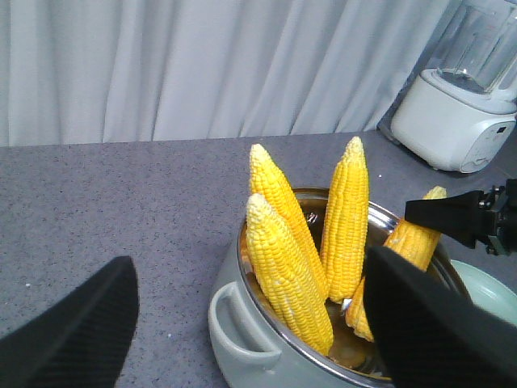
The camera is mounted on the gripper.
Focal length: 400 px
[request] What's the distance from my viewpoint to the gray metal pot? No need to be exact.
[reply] Close to 329 millimetres.
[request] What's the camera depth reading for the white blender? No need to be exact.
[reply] Estimated at 837 millimetres.
